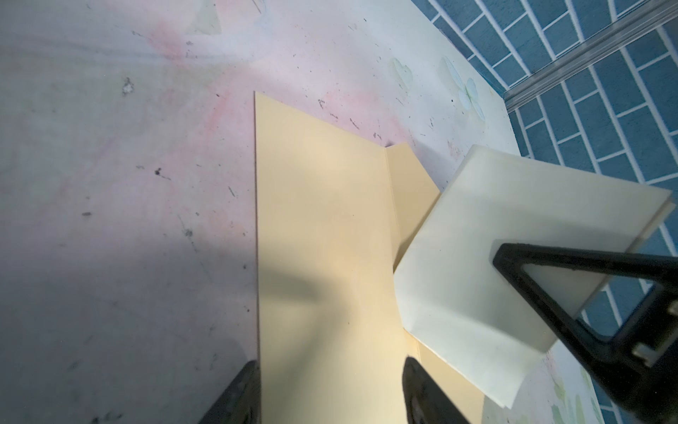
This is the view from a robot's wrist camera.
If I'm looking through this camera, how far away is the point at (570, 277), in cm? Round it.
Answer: I'd say 13 centimetres.
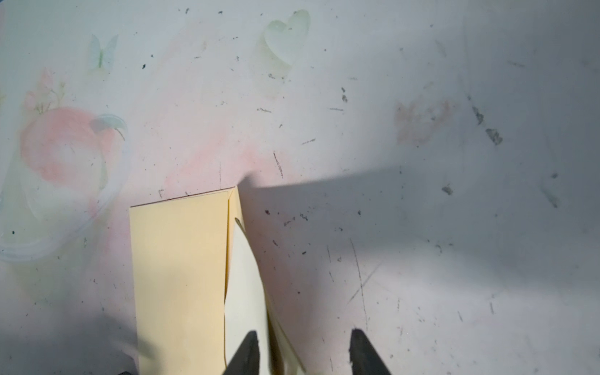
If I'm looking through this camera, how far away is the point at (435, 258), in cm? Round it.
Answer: I'd say 13 centimetres.
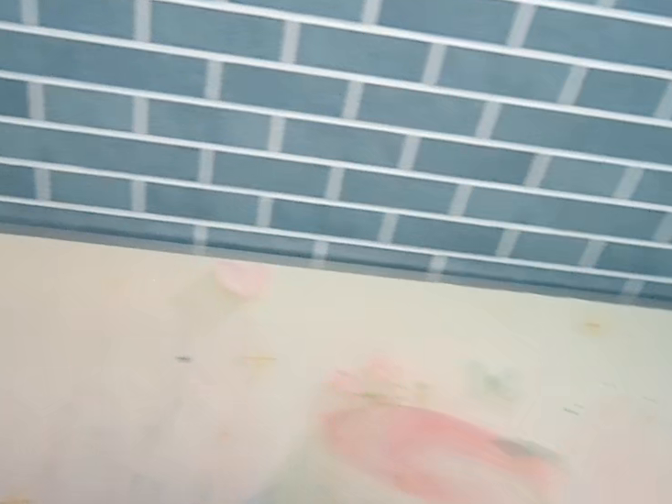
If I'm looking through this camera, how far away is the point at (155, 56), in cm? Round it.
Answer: I'd say 51 centimetres.
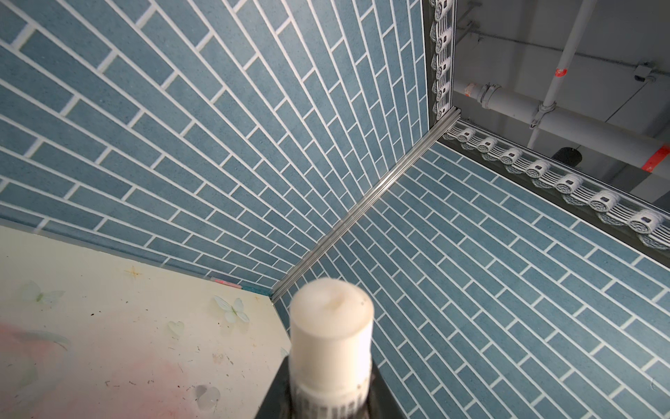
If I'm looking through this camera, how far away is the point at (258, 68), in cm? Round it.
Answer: I'd say 44 centimetres.
